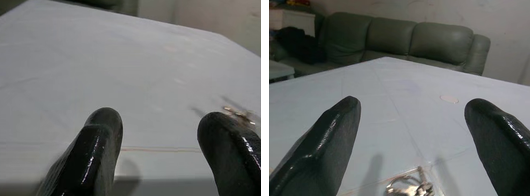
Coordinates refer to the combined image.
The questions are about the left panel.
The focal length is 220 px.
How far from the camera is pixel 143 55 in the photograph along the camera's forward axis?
0.45 m

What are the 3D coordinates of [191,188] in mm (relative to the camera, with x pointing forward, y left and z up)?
(193, -56, -83)

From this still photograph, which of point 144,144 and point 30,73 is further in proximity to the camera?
point 30,73

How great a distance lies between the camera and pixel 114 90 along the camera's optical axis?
0.29 m

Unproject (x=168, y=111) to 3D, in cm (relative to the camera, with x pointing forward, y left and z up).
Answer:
(27.4, -4.9, -1.7)

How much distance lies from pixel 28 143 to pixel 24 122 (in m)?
0.03

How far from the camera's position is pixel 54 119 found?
8.44 inches

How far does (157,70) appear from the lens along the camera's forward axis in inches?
15.72

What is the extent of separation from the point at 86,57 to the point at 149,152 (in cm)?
23.9

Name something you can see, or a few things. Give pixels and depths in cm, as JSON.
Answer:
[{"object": "keys", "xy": [237, 114], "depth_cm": 29.7}]

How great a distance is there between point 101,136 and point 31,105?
17.7 cm

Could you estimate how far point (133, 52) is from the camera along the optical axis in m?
0.46

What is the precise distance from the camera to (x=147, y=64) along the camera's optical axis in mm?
411

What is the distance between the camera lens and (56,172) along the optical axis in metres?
0.06

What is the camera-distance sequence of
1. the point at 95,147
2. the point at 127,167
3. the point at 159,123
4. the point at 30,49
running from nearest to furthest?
the point at 95,147 < the point at 127,167 < the point at 159,123 < the point at 30,49

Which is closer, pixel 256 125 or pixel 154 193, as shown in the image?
pixel 154 193

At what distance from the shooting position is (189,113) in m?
0.28

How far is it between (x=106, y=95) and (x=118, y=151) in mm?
178
